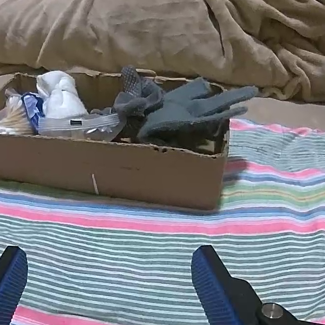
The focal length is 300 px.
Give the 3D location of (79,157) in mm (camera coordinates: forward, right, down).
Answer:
(247, -69, -4)

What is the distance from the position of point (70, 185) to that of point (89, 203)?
27mm

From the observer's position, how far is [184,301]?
20.7 cm

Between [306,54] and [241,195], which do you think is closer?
[241,195]

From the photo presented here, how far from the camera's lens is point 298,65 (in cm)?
46.4

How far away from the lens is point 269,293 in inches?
8.09

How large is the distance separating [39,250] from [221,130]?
18.6 centimetres

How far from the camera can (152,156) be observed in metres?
0.234

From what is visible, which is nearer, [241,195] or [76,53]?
[241,195]

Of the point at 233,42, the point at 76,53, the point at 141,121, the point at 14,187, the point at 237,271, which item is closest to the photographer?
the point at 237,271

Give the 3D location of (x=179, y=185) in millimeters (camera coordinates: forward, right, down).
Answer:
(254, 14, 19)

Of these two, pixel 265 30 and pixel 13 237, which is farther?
pixel 265 30

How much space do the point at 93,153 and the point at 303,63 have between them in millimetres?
405

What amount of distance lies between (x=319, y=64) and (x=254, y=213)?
0.349 metres

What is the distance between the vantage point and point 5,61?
538 millimetres

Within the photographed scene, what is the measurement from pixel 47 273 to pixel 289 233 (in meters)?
0.204

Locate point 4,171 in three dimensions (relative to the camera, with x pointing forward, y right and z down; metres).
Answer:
(0.283, -0.162, 0.008)

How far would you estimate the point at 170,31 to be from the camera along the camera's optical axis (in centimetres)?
46.3

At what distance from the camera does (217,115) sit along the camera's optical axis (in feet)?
0.840

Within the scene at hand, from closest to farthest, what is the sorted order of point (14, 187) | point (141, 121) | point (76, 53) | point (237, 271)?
point (237, 271)
point (141, 121)
point (14, 187)
point (76, 53)

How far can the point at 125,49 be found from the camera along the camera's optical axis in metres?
0.487

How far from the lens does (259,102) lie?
0.489 m

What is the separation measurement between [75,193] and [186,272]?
13.3 cm
